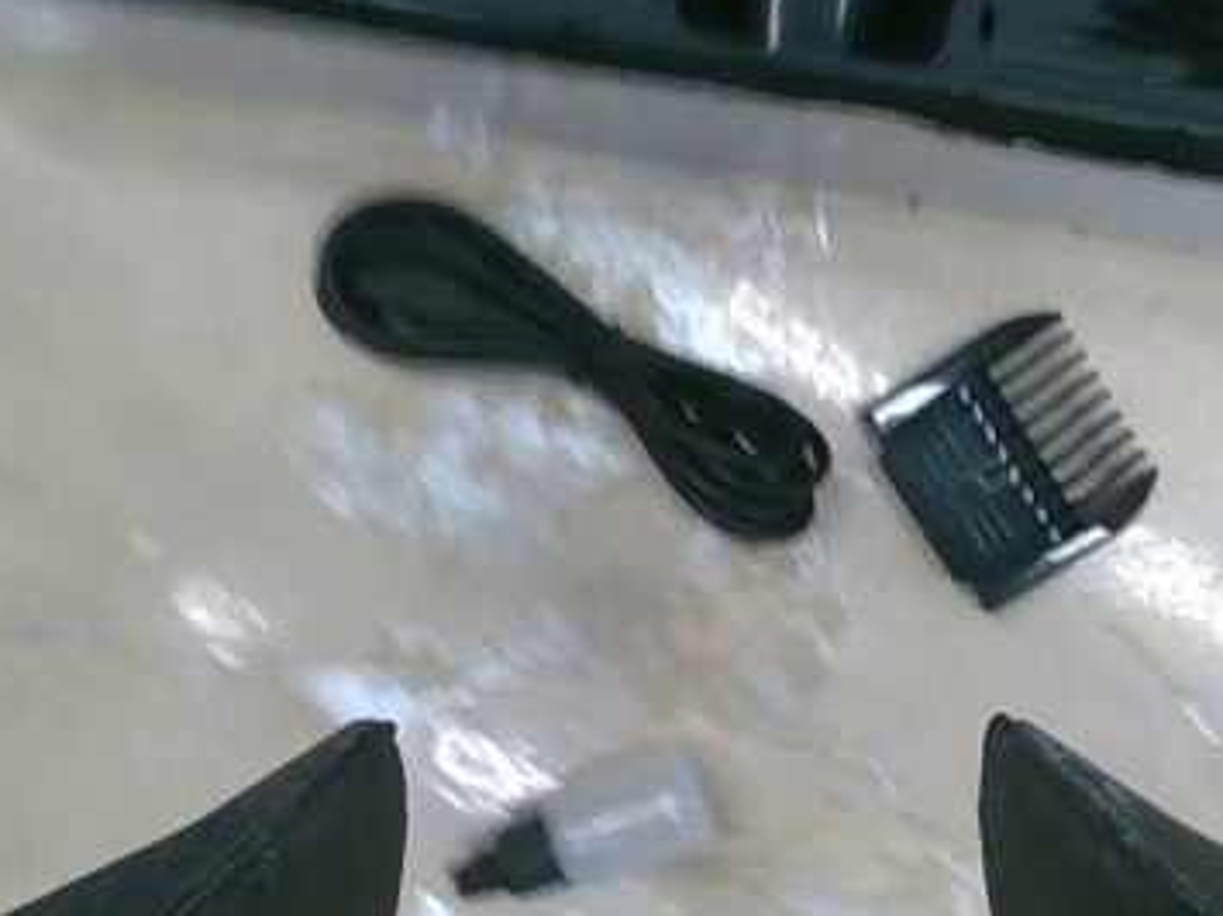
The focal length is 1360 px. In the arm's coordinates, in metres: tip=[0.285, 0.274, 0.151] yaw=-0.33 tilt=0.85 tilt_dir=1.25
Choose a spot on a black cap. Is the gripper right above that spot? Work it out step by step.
Black cap: pixel (511, 859)
Spot straight below the gripper: (700, 654)
Gap right in the image ≈ -0.039 m
Gap up in the image ≈ -0.043 m
Image right, in the arm's axes = (cos(yaw), sin(yaw)) = (cos(-0.33), sin(-0.33)) = (0.946, -0.324)
Image up, in the arm's axes = (-sin(yaw), cos(yaw)) = (0.324, 0.946)
Move = gap right × image right + gap up × image up = -0.039 × (0.946, -0.324) + (-0.043) × (0.324, 0.946) = (-0.051, -0.028) m
New position = tip + move = (0.285, 0.274) + (-0.051, -0.028) = (0.234, 0.246) m
Distance to move = √((-0.051)² + (-0.028)²) = 0.058 m
Lined up (within 0.02 m)? 0.058 ≥ 0.02, so no
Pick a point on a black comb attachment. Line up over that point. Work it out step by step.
Black comb attachment: pixel (1014, 452)
Spot straight below the gripper: (700, 654)
Gap right in the image ≈ 0.063 m
Gap up in the image ≈ 0.042 m
Image right, in the arm's axes = (cos(yaw), sin(yaw)) = (cos(-0.33), sin(-0.33)) = (0.946, -0.324)
Image up, in the arm's axes = (-sin(yaw), cos(yaw)) = (0.324, 0.946)
Move = gap right × image right + gap up × image up = 0.063 × (0.946, -0.324) + 0.042 × (0.324, 0.946) = (0.073, 0.019) m
New position = tip + move = (0.285, 0.274) + (0.073, 0.019) = (0.358, 0.293) m
Distance to move = √(0.073² + 0.019²) = 0.075 m
Lined up to begin with (within 0.02 m)? 0.075 ≥ 0.02, so no
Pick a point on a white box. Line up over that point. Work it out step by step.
White box: pixel (608, 70)
Spot straight below the gripper: (700, 654)
Gap right in the image ≈ -0.014 m
Gap up in the image ≈ 0.100 m
Image right, in the arm's axes = (cos(yaw), sin(yaw)) = (cos(-0.33), sin(-0.33)) = (0.946, -0.324)
Image up, in the arm's axes = (-sin(yaw), cos(yaw)) = (0.324, 0.946)
Move = gap right × image right + gap up × image up = -0.014 × (0.946, -0.324) + 0.100 × (0.324, 0.946) = (0.019, 0.099) m
New position = tip + move = (0.285, 0.274) + (0.019, 0.099) = (0.304, 0.373) m
Distance to move = √(0.019² + 0.099²) = 0.101 m
Lined up to begin with (within 0.02 m)? 0.101 ≥ 0.02, so no
